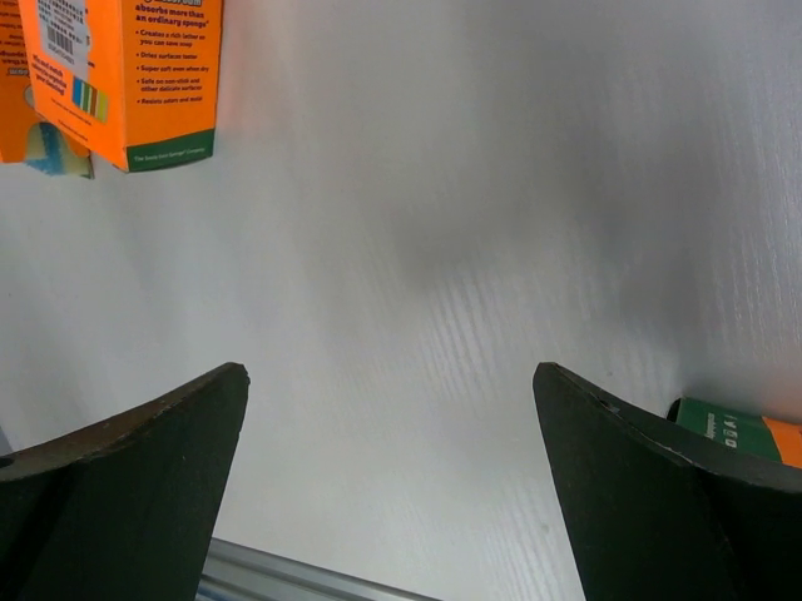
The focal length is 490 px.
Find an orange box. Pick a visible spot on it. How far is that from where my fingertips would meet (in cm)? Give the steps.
Where the fingertips would meet: at (388, 371), depth ≈ 14.9 cm
Orange box: at (123, 69), depth ≈ 18.5 cm
Forward = object depth - fingertip depth = 18.5 - 14.9 = 3.6 cm
Right of the fingertips ≈ -10.2 cm
Down from the fingertips ≈ -11.0 cm
Total distance = √(forward² + right² + down²) = √(3.6² + (-10.2)² + (-11.0)²) = 15.4 cm
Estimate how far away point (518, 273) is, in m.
0.176
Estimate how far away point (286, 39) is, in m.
0.195
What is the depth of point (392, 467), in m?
0.245
